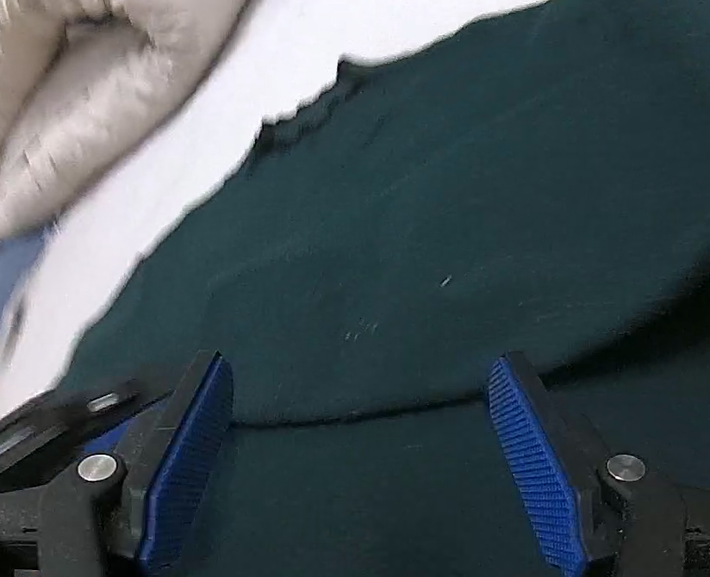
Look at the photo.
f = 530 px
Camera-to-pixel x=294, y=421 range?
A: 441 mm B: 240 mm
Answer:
B: 240 mm
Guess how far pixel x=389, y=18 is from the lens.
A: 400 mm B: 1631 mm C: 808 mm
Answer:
A: 400 mm
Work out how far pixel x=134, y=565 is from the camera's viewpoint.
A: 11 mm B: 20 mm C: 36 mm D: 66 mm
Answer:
D: 66 mm
